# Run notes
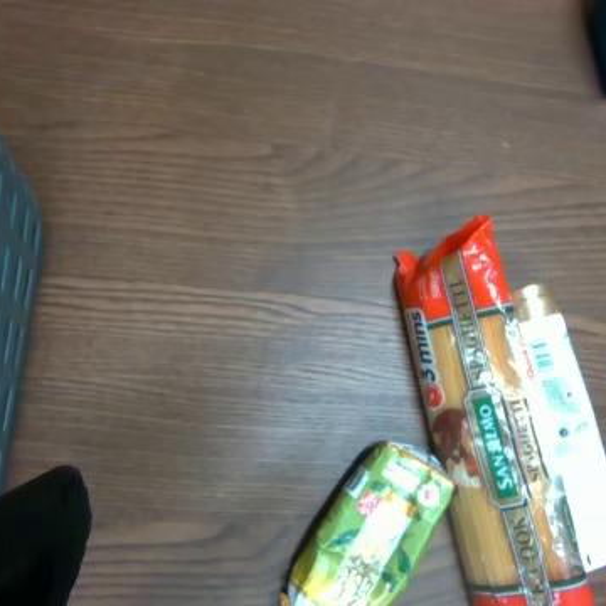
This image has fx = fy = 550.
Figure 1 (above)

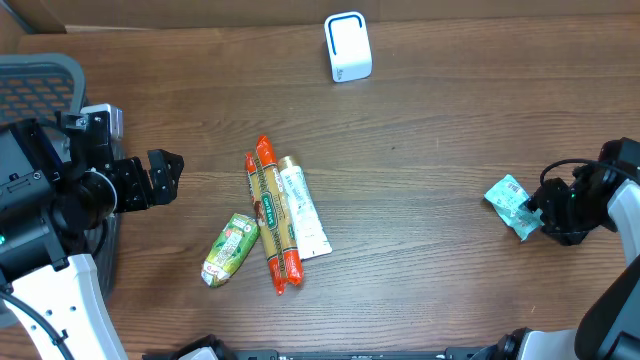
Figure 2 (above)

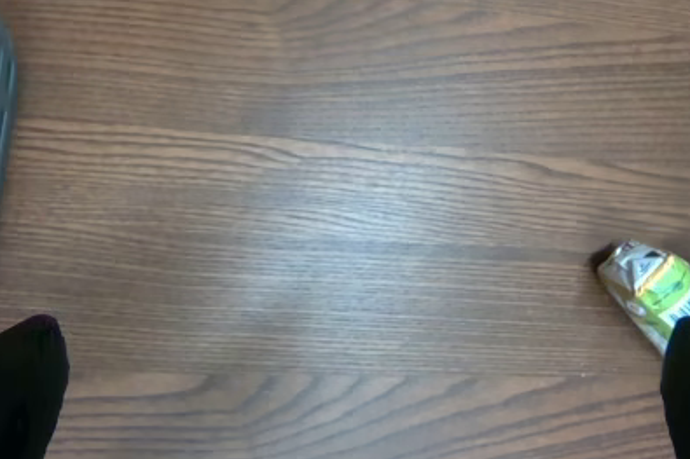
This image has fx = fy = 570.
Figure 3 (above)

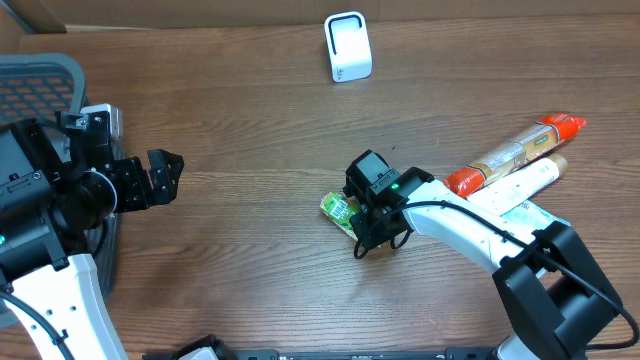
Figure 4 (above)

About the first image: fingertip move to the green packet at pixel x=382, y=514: right 11 mm; down 209 mm; forward 190 mm
